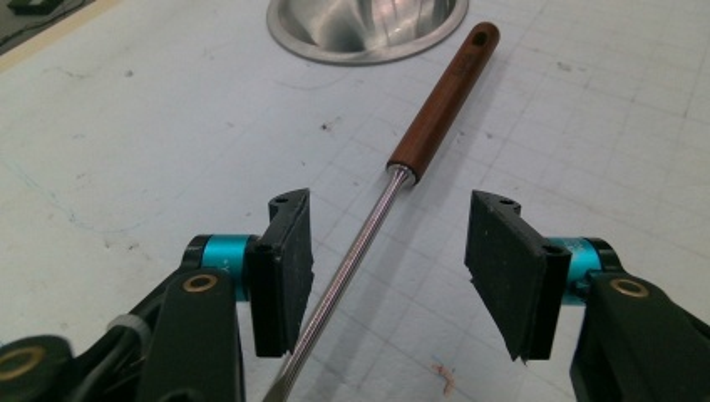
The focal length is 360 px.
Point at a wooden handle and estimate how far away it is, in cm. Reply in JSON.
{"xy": [412, 154], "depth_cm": 16.6}
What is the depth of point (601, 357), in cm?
6.4
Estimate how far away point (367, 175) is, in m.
0.186
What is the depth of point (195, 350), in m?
0.053
